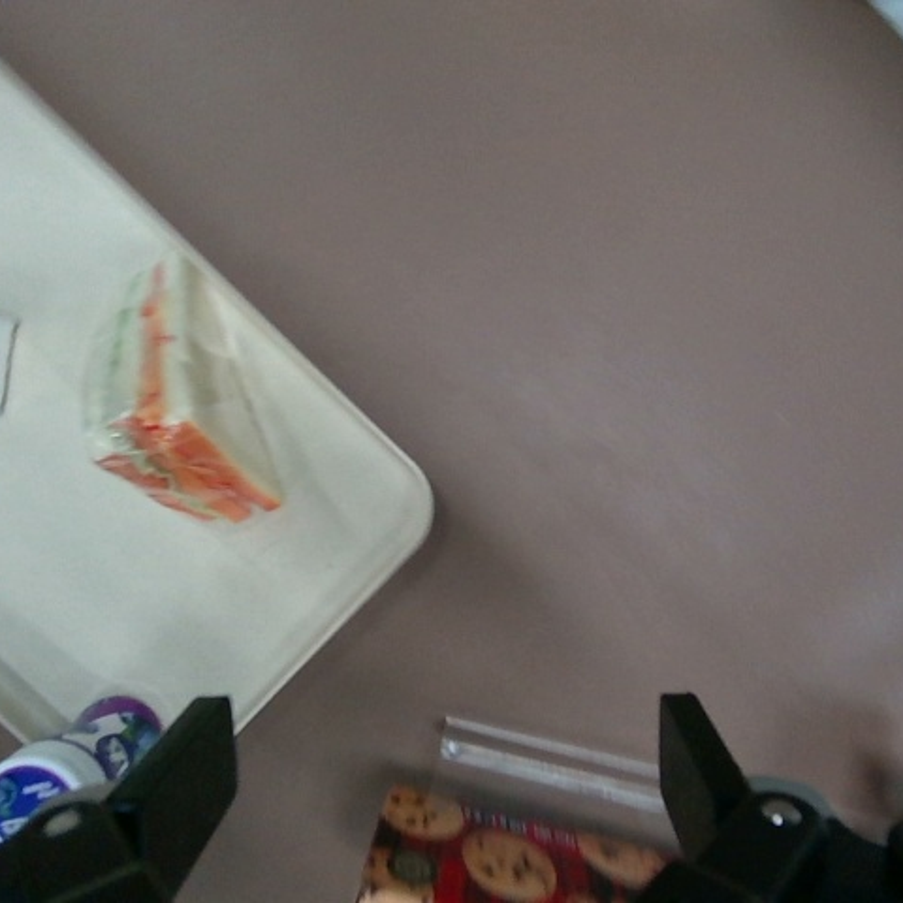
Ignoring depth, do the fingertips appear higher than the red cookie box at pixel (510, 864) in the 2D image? yes
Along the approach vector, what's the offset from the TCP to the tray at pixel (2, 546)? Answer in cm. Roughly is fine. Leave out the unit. 25
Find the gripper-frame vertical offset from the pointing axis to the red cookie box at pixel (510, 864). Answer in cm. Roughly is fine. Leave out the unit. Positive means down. +18
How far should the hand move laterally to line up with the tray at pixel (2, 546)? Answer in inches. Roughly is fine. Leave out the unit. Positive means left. +11
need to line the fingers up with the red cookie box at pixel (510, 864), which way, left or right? right
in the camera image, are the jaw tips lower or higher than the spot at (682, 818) higher
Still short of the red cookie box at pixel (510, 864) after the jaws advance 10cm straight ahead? yes
